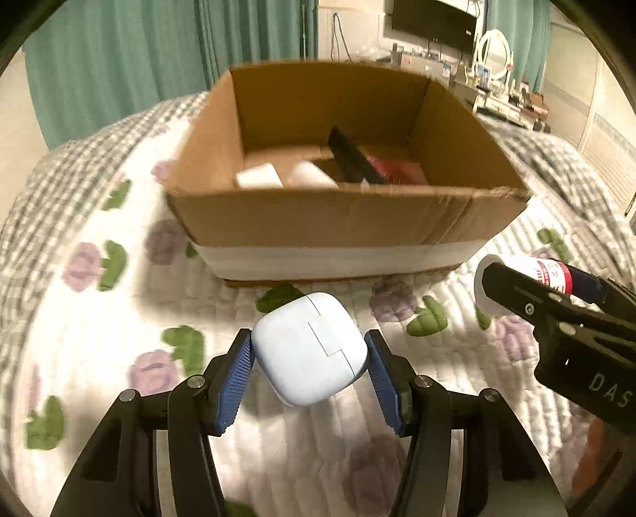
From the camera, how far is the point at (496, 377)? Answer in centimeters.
13.7
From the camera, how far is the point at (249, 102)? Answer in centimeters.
19.5
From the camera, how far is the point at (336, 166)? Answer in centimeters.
23.6
